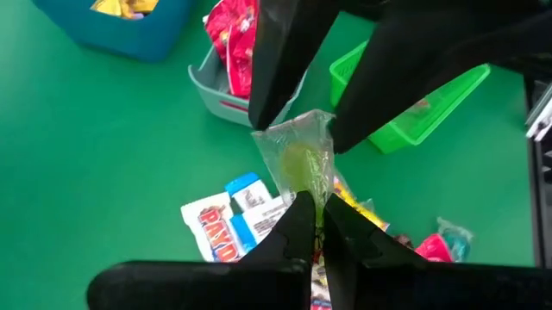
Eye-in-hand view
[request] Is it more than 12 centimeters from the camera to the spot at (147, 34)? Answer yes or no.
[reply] yes
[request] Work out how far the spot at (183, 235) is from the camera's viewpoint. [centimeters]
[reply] approximately 24.7 centimeters
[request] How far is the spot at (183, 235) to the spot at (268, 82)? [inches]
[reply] approximately 8.0 inches
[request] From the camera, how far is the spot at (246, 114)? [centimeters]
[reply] approximately 27.3 centimeters
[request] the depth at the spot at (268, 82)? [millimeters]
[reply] approximately 87 millimeters
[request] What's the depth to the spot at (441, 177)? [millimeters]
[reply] approximately 301 millimeters
